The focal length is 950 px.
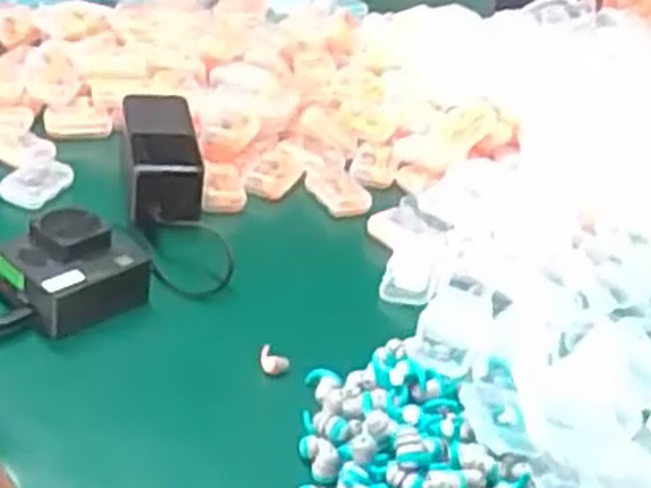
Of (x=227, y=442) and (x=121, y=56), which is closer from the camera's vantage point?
(x=227, y=442)

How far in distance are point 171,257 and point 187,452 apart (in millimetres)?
172

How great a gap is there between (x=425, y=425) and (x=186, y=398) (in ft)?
0.454

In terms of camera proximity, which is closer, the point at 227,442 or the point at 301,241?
the point at 227,442

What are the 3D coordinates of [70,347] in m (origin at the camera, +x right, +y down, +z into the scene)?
(-0.155, 0.063, 0.566)

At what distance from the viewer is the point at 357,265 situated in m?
0.690

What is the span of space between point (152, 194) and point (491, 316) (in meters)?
0.248

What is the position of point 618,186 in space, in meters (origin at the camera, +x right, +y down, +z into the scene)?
(0.230, -0.044, 0.785)

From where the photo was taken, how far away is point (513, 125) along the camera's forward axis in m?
0.835

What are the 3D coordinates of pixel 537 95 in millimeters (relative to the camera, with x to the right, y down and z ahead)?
(187, -131, 884)

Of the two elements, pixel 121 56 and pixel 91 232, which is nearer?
pixel 91 232

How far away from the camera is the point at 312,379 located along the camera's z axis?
22.30 inches

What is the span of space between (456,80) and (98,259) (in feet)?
1.381

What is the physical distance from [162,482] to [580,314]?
1.010ft

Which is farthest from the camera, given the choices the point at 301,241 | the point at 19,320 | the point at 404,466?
the point at 301,241

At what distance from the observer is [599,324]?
638mm

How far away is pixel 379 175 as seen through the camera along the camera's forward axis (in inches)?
31.12

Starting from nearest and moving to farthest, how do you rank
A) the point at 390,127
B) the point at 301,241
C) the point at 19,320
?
1. the point at 19,320
2. the point at 301,241
3. the point at 390,127

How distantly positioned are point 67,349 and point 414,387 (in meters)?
0.208

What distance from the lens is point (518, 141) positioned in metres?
0.824

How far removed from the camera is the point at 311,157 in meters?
0.792

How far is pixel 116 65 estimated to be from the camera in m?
0.826

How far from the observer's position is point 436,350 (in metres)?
0.572
